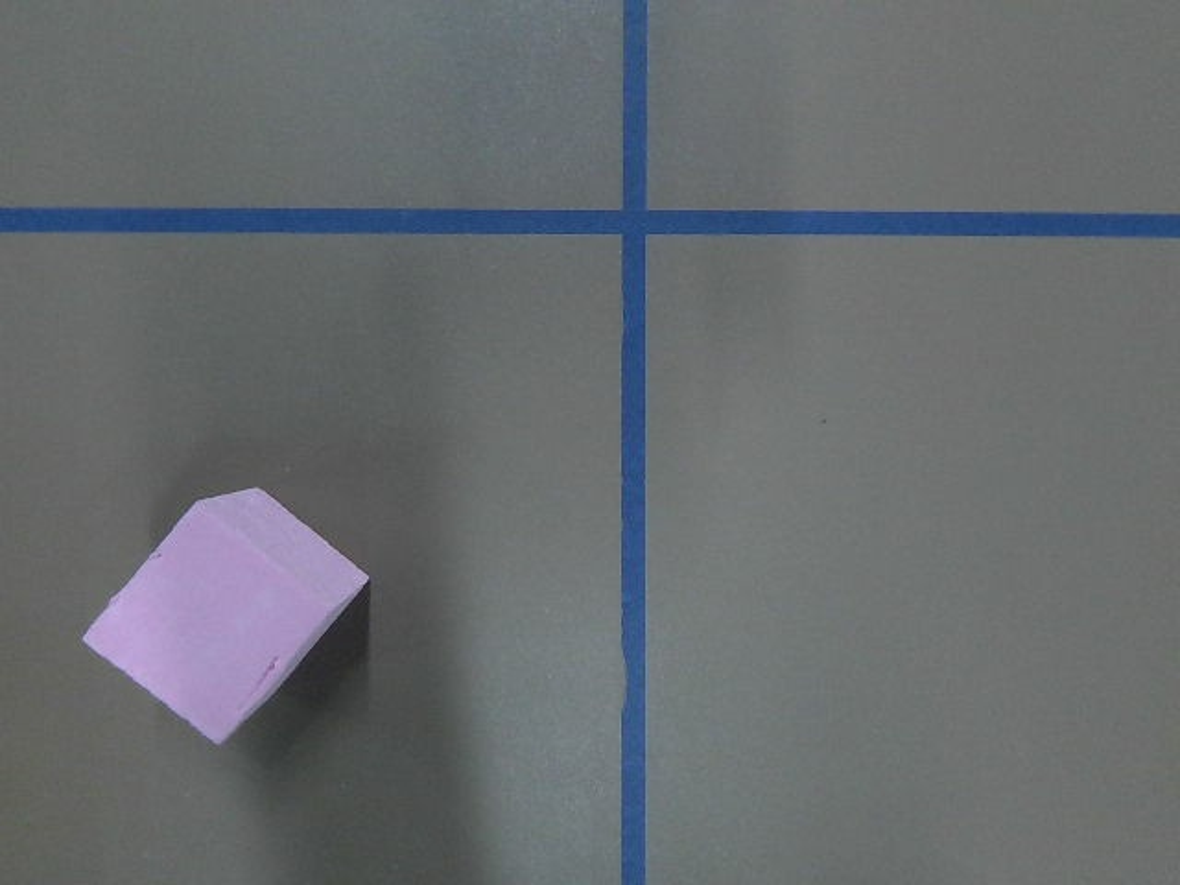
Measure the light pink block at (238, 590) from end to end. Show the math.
True span ≈ 8.0 cm
Endpoints: (153, 692), (298, 520)
Span in the image = √((298 - 153)² + (692 - 520)²) = 225 px
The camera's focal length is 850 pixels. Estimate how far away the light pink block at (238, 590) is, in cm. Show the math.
Depth = focal length × true span / span in the image = 850 × 8.0 / 225 = 30.2 cm
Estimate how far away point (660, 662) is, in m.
0.359
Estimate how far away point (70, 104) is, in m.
0.344
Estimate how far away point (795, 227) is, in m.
0.355
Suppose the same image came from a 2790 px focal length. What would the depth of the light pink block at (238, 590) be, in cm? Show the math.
Depth = focal length × true span / span in the image = 2790 × 8.0 / 225 = 99.2 cm
